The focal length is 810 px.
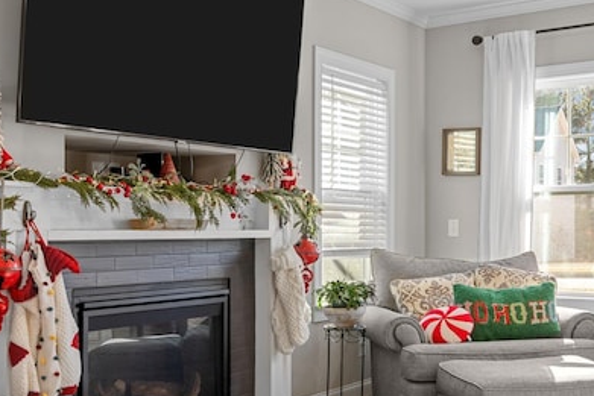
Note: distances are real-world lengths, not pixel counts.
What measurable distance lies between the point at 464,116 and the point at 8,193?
3349mm

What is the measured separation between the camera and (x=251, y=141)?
4.06 m

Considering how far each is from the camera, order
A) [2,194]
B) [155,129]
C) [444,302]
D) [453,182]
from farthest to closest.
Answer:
1. [453,182]
2. [444,302]
3. [155,129]
4. [2,194]

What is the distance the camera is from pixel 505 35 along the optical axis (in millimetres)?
5261

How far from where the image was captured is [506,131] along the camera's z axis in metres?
5.21

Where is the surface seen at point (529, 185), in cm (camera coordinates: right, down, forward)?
(150, -8, 512)

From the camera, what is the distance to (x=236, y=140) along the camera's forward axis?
397cm

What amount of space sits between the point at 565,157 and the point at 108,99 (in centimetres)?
306

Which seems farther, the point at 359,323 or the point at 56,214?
the point at 359,323

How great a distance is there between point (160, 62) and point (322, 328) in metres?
1.94

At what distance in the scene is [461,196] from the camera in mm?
5499

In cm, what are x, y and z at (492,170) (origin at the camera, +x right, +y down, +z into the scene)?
(129, -18, 526)

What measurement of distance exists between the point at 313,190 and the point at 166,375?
1430 millimetres

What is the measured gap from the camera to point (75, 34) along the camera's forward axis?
321 centimetres

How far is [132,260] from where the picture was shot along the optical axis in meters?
3.59

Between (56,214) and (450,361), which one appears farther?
(450,361)

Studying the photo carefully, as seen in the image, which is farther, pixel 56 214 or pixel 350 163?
pixel 350 163

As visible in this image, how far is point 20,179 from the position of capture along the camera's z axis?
3067 millimetres

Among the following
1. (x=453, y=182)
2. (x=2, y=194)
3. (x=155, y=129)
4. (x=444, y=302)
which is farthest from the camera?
(x=453, y=182)

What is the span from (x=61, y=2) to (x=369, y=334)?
7.66 feet

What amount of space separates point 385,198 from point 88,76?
2483 millimetres

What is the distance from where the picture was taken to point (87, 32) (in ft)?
10.7

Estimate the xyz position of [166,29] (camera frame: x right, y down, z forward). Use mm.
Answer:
(-555, -720, 3568)
